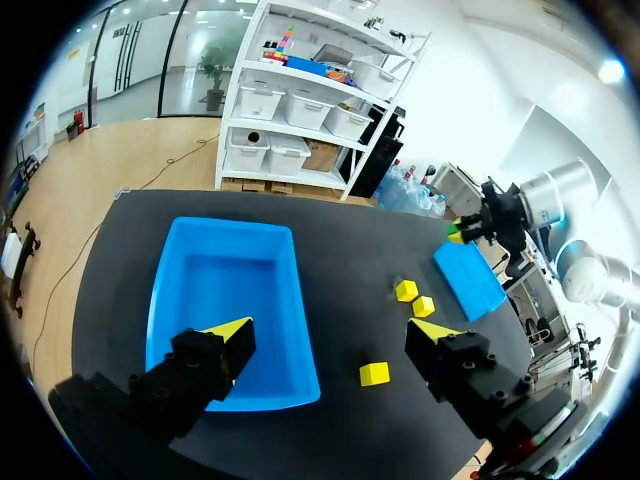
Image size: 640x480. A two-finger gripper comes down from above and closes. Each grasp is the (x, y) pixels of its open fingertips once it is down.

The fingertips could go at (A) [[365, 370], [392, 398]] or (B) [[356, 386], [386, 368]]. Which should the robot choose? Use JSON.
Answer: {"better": "B", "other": "finger_hits_object"}

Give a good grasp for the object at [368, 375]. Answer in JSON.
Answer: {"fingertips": [[352, 355], [387, 394]]}

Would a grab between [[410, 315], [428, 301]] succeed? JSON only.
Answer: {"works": true}

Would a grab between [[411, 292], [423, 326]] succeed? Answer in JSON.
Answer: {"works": false, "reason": "blocked"}

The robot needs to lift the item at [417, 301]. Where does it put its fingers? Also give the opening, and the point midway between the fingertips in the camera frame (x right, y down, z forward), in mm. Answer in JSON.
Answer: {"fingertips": [[410, 314], [433, 315]], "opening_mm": 68, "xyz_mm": [182, 139, 370]}

